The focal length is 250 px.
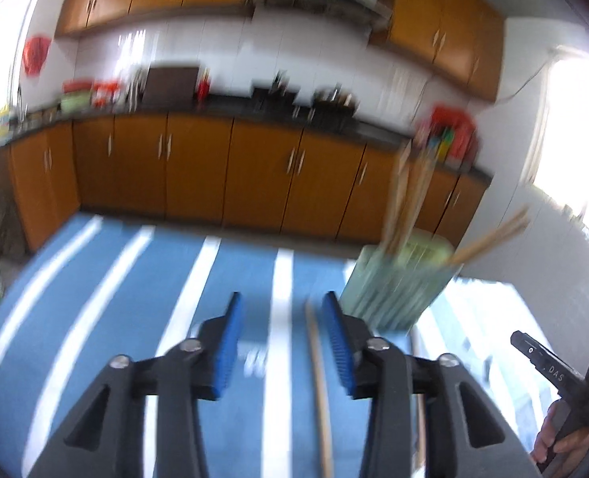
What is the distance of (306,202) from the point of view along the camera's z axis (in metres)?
1.485

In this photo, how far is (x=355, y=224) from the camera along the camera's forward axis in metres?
1.606

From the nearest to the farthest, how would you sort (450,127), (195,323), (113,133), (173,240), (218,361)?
(218,361) < (195,323) < (173,240) < (113,133) < (450,127)

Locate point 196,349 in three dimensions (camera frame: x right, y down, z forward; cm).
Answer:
(-3.3, 3.7, 7.2)

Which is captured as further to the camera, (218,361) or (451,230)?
(451,230)

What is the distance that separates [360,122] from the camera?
5.713 feet

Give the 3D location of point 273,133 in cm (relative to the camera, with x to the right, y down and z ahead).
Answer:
(-11.1, -56.4, 122.7)

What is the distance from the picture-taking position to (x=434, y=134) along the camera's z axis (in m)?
1.683

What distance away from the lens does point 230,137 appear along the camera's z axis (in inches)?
47.68

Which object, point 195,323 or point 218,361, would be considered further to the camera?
point 195,323

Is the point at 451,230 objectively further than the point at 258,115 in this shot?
Yes

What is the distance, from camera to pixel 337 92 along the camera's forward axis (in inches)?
51.71

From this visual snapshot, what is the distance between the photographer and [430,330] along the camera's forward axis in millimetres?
370

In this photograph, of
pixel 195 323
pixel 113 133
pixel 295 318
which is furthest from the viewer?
pixel 113 133

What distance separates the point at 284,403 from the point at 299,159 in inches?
49.79

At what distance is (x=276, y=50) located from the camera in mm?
1386

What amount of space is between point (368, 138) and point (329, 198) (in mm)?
447

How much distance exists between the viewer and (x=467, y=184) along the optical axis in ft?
4.825

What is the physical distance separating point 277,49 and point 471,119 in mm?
1717

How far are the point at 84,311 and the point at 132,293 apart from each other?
0.276 feet

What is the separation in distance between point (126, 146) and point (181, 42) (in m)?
0.947

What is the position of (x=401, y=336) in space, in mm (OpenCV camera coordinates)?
(174, 157, 346)

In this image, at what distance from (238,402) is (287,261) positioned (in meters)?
0.267
